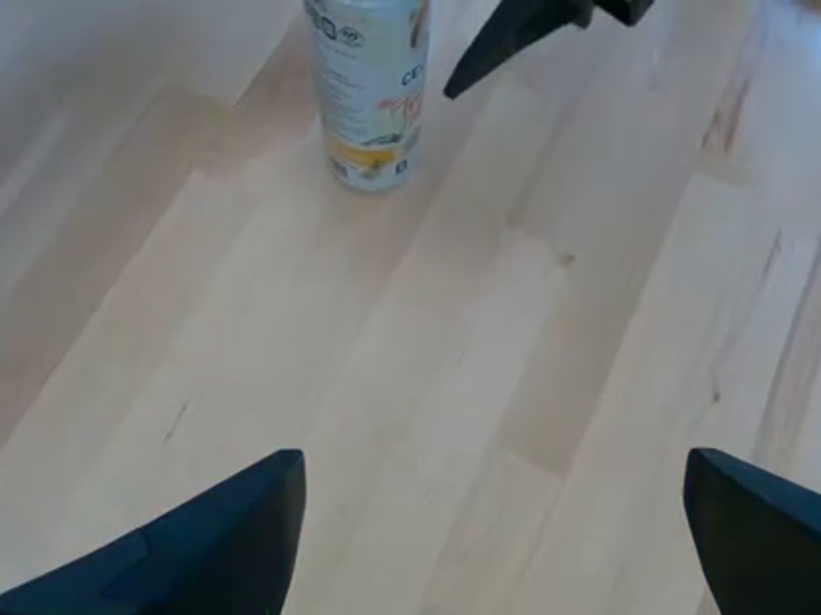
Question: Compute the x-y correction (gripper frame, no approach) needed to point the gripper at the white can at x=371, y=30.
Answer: Move 3.5 centimetres left and 9.7 centimetres up.

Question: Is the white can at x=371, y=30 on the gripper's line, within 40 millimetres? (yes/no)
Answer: no

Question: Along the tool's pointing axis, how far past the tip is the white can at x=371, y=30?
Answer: Still 21.3 centimetres.

